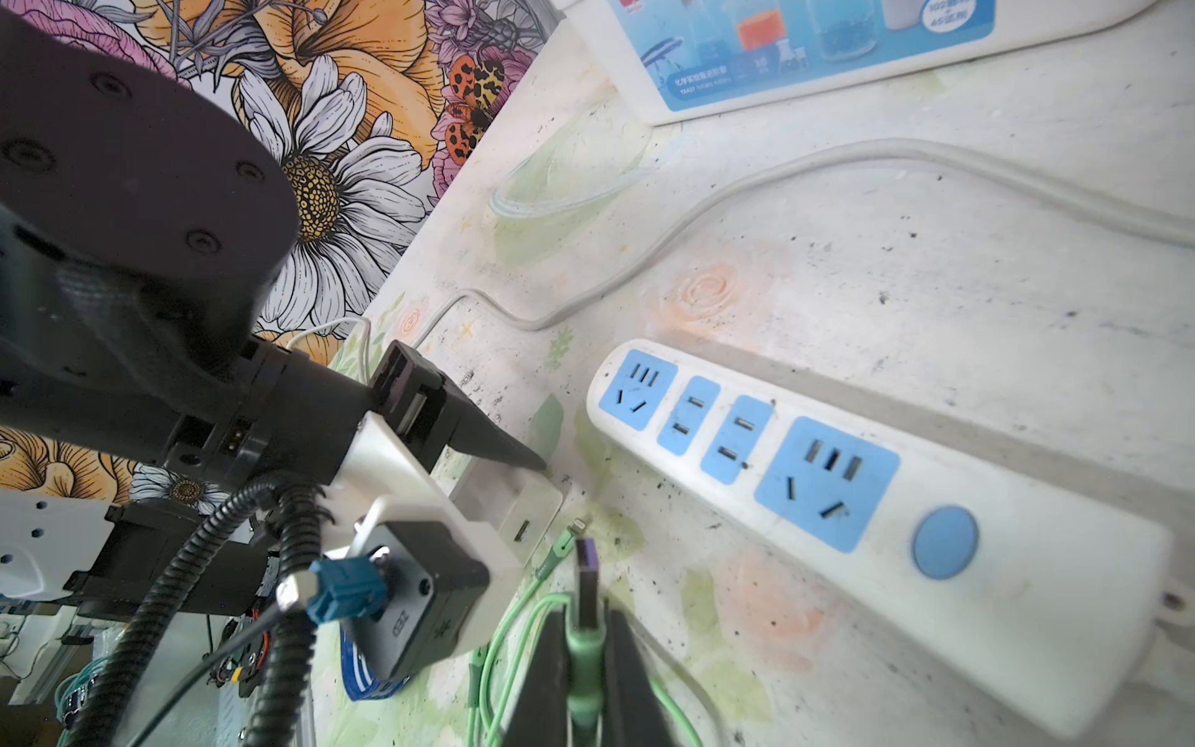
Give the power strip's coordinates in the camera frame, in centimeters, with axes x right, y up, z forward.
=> 11.2, -4.4, 11.0
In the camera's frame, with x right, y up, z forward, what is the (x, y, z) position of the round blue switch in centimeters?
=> 10.4, -3.8, 11.9
